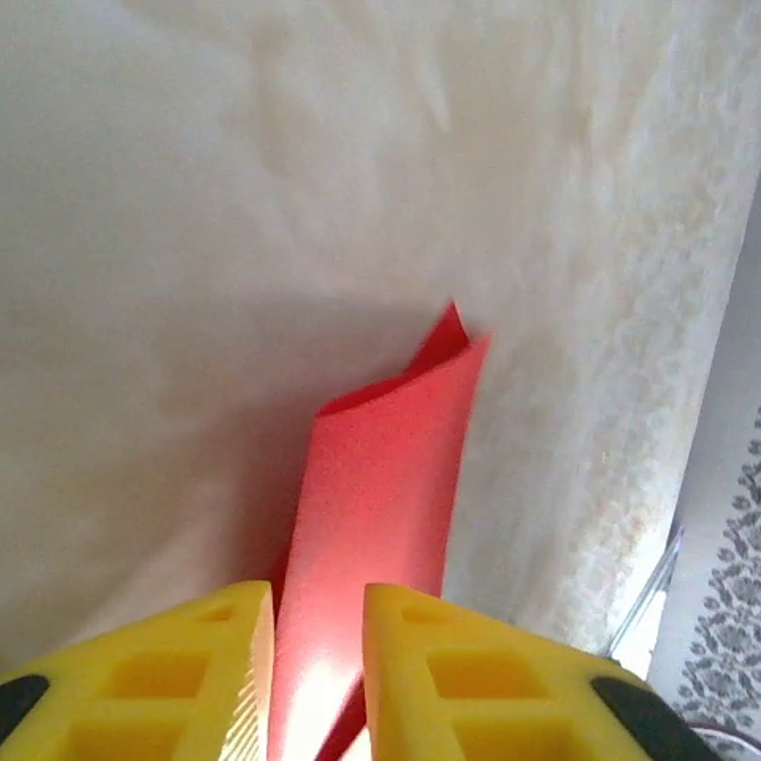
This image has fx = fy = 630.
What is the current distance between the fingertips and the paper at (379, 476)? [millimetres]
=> 50
